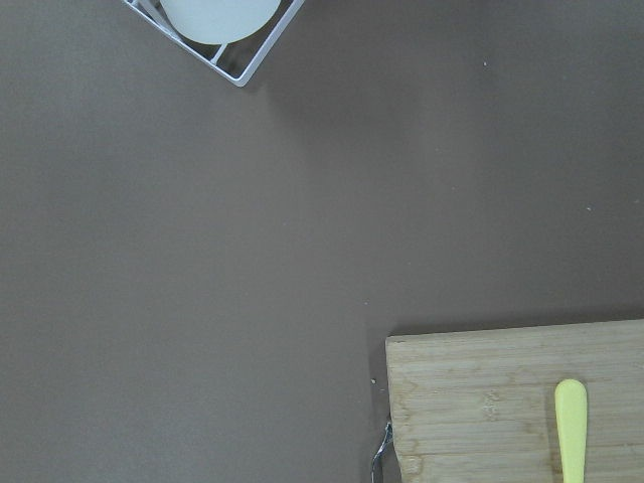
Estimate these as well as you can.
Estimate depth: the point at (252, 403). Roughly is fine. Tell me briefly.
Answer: It's 37 centimetres away.
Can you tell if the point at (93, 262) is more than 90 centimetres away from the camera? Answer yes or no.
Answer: No.
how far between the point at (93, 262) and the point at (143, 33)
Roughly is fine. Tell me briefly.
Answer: It's about 19 centimetres.
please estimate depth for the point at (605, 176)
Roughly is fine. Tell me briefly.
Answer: Roughly 35 centimetres from the viewpoint.
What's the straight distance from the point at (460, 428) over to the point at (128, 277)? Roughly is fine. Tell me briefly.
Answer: The distance is about 28 centimetres.
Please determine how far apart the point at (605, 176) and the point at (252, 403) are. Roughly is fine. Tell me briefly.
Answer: Somewhere around 32 centimetres.
